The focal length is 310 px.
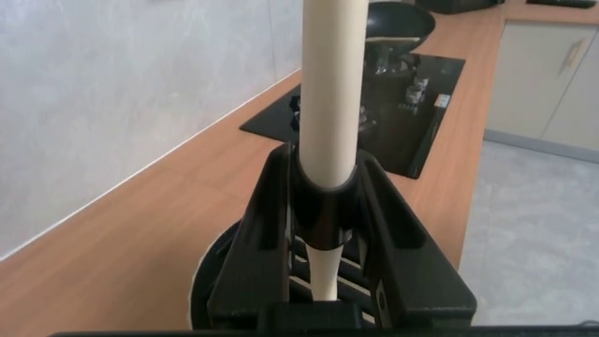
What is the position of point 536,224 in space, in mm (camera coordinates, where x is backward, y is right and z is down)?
(-1399, 1117, 252)

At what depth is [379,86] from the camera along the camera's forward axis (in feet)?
2.85

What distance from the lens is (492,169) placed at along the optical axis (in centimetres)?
167.9

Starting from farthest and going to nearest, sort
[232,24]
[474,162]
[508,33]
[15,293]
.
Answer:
1. [508,33]
2. [232,24]
3. [474,162]
4. [15,293]

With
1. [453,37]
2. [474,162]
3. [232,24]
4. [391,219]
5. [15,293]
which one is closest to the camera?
[391,219]

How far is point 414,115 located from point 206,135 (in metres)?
0.50

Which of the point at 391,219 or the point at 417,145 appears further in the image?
the point at 417,145

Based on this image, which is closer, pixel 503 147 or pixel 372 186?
pixel 372 186

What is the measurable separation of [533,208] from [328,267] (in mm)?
1780

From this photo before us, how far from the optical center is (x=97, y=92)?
50.1 cm

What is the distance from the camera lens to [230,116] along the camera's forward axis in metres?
0.80

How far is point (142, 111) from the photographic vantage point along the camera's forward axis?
0.58 m

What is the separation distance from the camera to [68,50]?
44.8 centimetres

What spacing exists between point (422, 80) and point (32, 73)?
0.87m

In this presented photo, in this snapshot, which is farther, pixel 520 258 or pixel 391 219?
pixel 520 258

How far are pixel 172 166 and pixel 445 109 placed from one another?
2.149ft

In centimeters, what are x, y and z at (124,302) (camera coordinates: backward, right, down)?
(-38.6, -22.4, 17.0)

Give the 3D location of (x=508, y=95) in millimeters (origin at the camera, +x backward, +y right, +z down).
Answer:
(-1688, 1185, -419)

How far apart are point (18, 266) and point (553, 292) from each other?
160.4cm

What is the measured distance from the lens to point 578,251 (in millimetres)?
1285

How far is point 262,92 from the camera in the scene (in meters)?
0.92

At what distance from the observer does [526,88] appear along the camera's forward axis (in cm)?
163.4

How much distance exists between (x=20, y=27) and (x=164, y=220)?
32.3 centimetres
